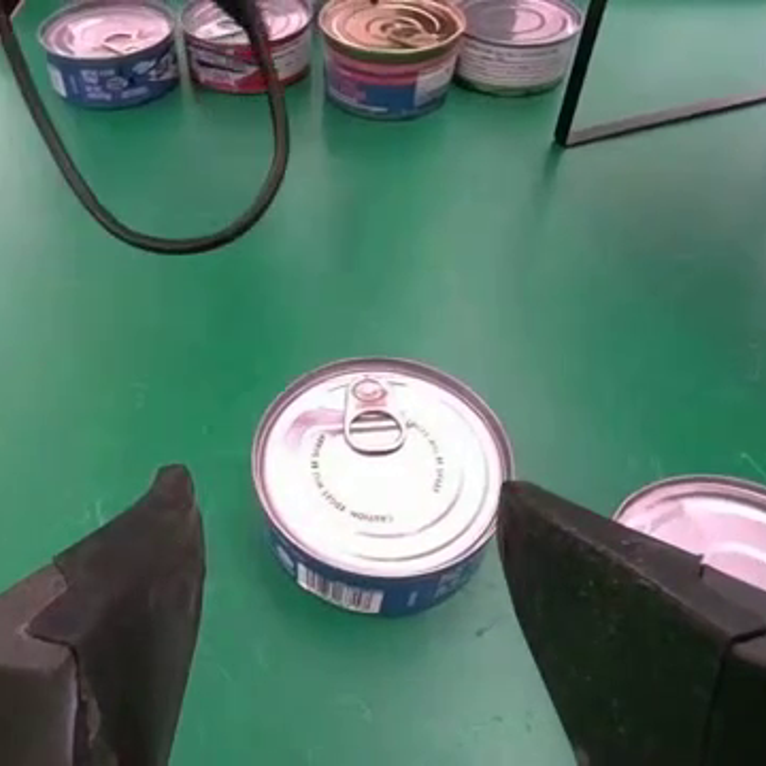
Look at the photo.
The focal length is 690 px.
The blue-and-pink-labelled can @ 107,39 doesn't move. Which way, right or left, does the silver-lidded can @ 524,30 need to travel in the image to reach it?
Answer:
Left
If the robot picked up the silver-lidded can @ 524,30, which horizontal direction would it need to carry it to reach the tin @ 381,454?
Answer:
Left
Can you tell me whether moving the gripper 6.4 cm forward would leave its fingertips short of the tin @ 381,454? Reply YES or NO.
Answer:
YES
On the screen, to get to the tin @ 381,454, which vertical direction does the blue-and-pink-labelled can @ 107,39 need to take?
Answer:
Down
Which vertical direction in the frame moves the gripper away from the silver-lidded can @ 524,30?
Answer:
Down
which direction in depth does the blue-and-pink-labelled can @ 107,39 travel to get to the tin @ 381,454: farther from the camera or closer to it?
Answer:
Closer
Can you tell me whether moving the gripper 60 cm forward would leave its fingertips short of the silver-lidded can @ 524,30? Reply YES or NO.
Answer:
NO
